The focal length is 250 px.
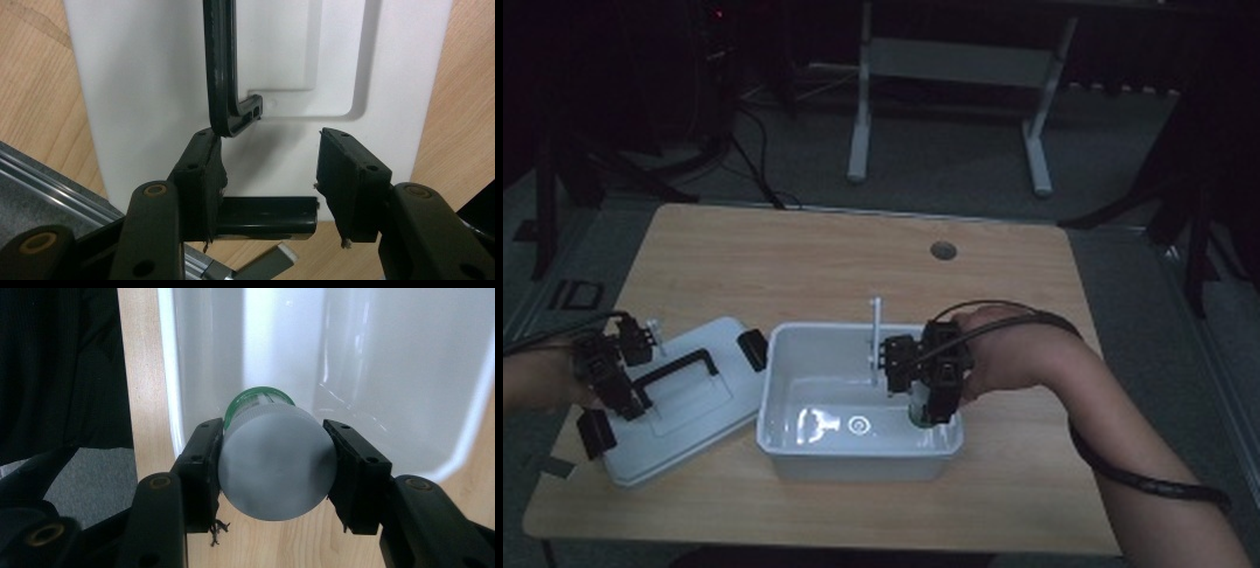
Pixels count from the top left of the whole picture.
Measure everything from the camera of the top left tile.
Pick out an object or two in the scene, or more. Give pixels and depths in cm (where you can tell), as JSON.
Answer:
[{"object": "lid", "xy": [145, 87], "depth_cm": 12.9}, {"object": "handle", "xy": [226, 87]}]

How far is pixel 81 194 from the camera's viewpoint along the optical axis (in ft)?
2.651

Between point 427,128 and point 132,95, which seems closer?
point 132,95

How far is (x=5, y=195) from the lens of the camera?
806mm

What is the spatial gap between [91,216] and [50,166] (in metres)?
0.808

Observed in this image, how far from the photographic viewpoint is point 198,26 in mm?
121

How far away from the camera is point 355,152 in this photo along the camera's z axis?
0.080m

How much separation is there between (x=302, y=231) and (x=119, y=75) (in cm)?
12.7

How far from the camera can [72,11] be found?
0.384 ft

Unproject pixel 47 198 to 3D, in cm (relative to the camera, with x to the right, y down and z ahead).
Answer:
(-64.6, 18.9, 81.0)

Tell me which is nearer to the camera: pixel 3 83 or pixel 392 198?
pixel 392 198

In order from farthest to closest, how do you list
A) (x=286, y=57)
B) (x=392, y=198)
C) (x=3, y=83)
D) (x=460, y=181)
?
(x=460, y=181) > (x=3, y=83) > (x=286, y=57) > (x=392, y=198)

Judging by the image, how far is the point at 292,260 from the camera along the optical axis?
0.182 m

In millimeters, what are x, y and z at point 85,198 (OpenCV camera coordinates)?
(-522, 189, 811)

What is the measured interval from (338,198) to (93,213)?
94.5 cm

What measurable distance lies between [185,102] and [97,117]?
0.048 metres

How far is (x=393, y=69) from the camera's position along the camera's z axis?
12.1 centimetres

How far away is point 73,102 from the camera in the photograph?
0.150 meters
